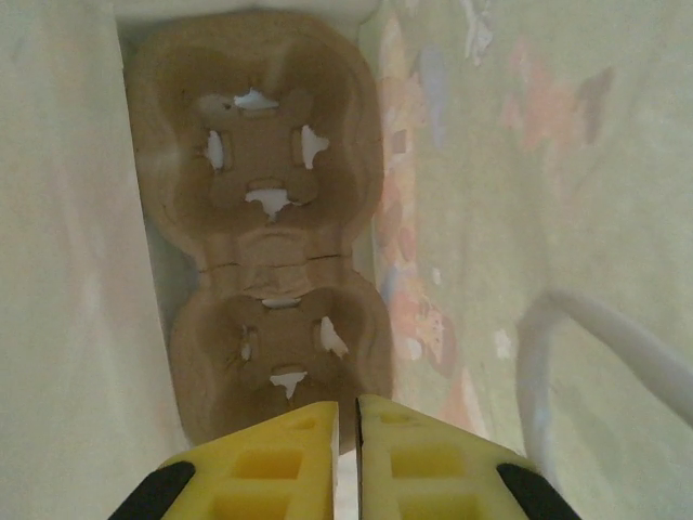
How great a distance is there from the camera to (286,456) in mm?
71

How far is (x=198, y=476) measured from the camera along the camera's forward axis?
0.06 meters

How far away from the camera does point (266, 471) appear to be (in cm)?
7.2

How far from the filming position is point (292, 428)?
0.248 feet

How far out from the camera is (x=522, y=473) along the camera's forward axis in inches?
2.37

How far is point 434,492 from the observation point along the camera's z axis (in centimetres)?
5.8

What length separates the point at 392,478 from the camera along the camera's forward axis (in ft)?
0.20

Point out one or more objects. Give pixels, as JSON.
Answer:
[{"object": "brown two-well carrier", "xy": [265, 217]}]
